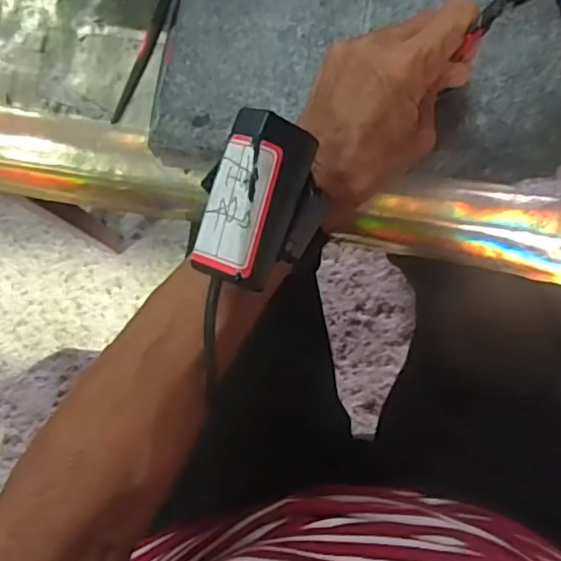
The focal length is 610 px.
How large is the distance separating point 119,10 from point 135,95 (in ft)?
0.211

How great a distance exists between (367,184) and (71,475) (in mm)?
179

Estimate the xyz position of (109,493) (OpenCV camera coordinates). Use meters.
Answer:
(-0.069, 0.085, 0.248)

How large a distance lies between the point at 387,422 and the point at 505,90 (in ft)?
0.862

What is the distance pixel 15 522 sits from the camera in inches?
9.30

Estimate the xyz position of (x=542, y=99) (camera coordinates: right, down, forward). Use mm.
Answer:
(152, -106, 356)

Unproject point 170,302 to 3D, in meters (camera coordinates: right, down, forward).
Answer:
(-0.051, 0.009, 0.278)

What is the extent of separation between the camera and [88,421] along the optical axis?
0.255m

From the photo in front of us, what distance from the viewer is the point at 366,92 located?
26.7 centimetres

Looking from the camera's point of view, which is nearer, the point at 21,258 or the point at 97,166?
the point at 97,166

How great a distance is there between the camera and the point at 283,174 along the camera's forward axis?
0.805 ft

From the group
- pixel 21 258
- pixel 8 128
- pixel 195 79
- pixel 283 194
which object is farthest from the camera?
pixel 21 258

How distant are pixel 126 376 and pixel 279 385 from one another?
8.52 inches

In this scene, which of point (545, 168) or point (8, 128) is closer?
point (545, 168)

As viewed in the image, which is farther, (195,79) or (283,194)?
(195,79)

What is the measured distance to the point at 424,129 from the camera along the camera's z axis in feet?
0.930

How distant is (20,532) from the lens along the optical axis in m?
0.234

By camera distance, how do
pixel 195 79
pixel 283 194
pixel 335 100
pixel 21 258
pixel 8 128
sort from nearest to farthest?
pixel 283 194 < pixel 335 100 < pixel 195 79 < pixel 8 128 < pixel 21 258

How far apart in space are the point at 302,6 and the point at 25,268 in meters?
0.693

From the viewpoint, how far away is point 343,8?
356mm

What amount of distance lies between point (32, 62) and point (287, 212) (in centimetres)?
25.6

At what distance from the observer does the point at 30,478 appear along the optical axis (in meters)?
0.248

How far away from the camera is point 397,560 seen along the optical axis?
0.969 feet
